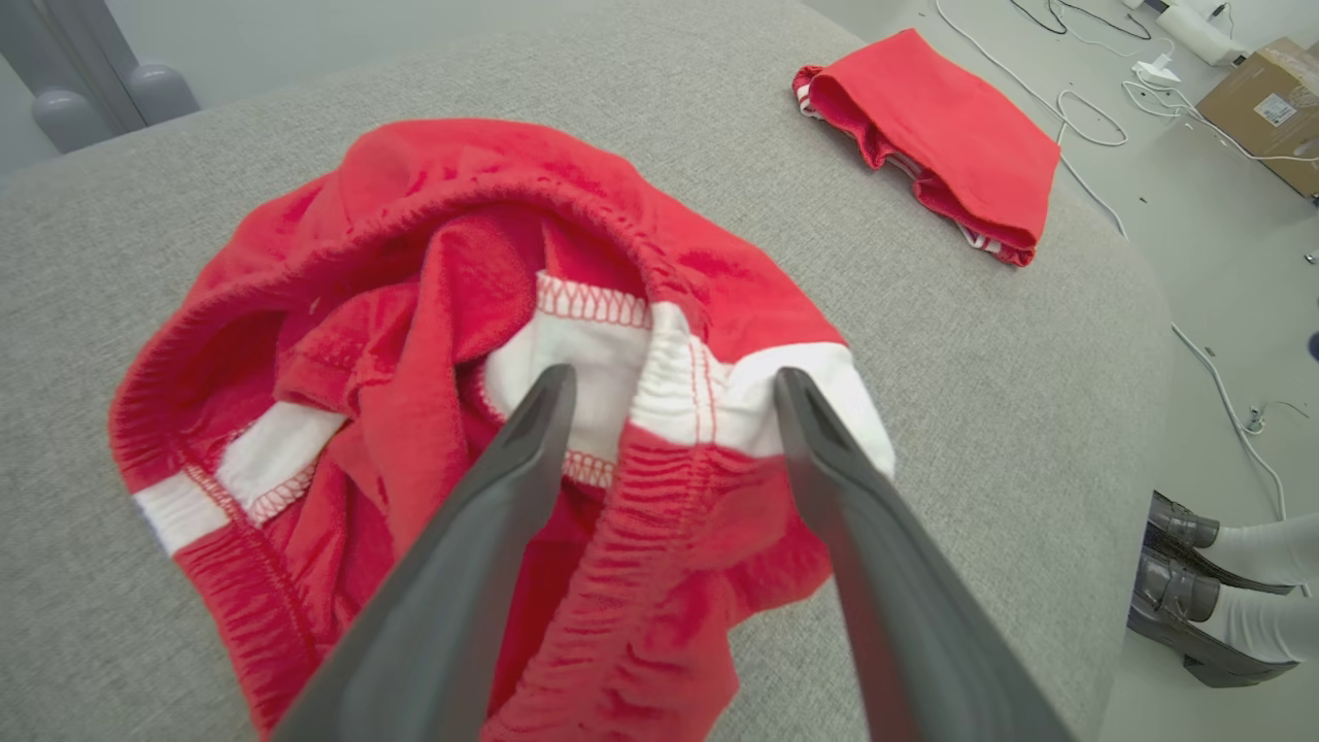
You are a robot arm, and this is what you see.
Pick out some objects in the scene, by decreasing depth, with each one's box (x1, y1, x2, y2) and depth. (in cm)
- white power strip: [1131, 54, 1181, 87], 176.1 cm
- folded red cloth: [793, 29, 1060, 266], 32.2 cm

